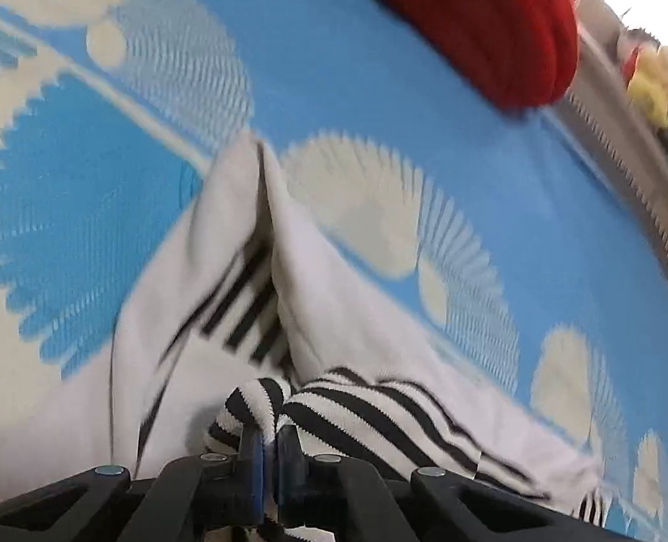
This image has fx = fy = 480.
Input: what is distance of the spot at pixel <117, 248> to the camera
(in mm) Use a full sentence.
Output: The range from the camera to the spot at pixel <117, 248> is 225 millimetres.
Input: what is distance of the spot at pixel <417, 51> to the camera
(in mm) Use a full sentence.
Output: The range from the camera to the spot at pixel <417, 51> is 569 millimetres.
Input: what is distance of the spot at pixel <91, 23> to the camera
(in mm) Use a full sentence.
Output: The range from the camera to the spot at pixel <91, 23> is 274 millimetres.
Input: what is distance of the spot at pixel <588, 174> to the camera
(in mm) Use a full sentence.
Output: The range from the camera to the spot at pixel <588, 174> is 839 millimetres.
Input: what is distance of the spot at pixel <92, 187> to the camera
(in mm) Use a full sentence.
Output: The range from the camera to the spot at pixel <92, 187> is 229 millimetres.
Input: what is distance of the spot at pixel <118, 169> to the camera
(in mm) Use a full sentence.
Output: The range from the camera to the spot at pixel <118, 169> is 243 millimetres.
Input: What's the camera depth reading for the spot at pixel <454, 281>, in mm? Use a full sentence.
Output: The spot at pixel <454, 281> sits 392 millimetres from the camera.
